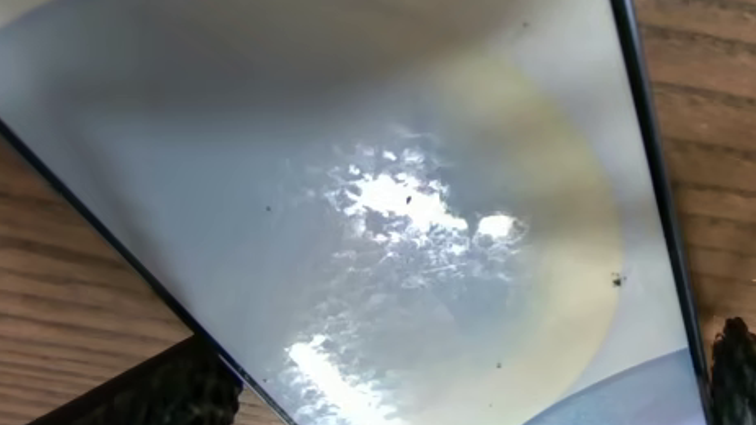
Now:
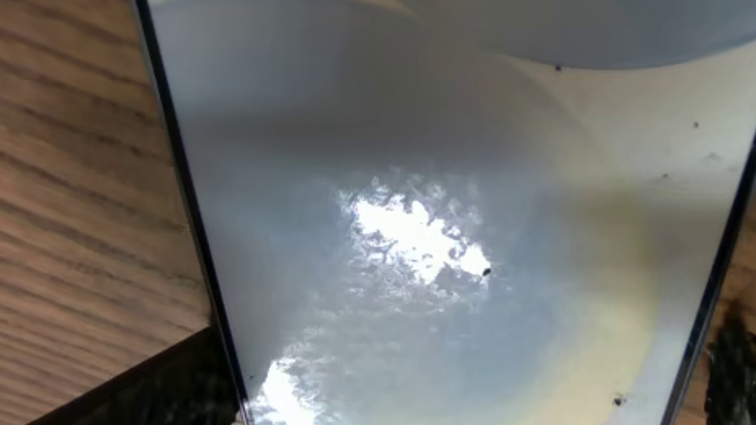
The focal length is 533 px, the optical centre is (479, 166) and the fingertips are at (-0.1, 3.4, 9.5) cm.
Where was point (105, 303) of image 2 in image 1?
[87, 311]
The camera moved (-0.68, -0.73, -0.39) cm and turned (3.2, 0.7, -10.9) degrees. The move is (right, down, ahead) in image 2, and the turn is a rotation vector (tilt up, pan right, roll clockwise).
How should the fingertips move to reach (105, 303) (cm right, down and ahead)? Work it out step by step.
Match in image 1: (87, 311)
Lens distortion: small
Without the rotation = (87, 311) rotated by (-3.2, -0.7, 10.9) degrees = (48, 265)
Shift in x = 48 - 105 = -57 px
Pixels from centre = 48 - 479 = -431 px
Depth = (focal length * move right - pixels from centre * move ahead) / shift = (533 * (-0.68) - (-431) * (-0.39)) / (-57) = (-362.44 - 168.09) / (-57) = -530.53 / (-57) = 9.3 cm
Right of the camera = (x - centre x) * depth / focal length = (105 - 479) * 9.3 / 533 = -6.5 cm
Down from the camera = (y - centre y) * depth / focal length = (303 - 166) * 9.3 / 533 = 2.4 cm
From the fingertips = (right, down, depth) - fingertips = (-6.5, 2.4, 9.3) - (-0.1, 3.4, 9.5) = (-6.4, -1.0, -0.2) cm
Between the fingers? no
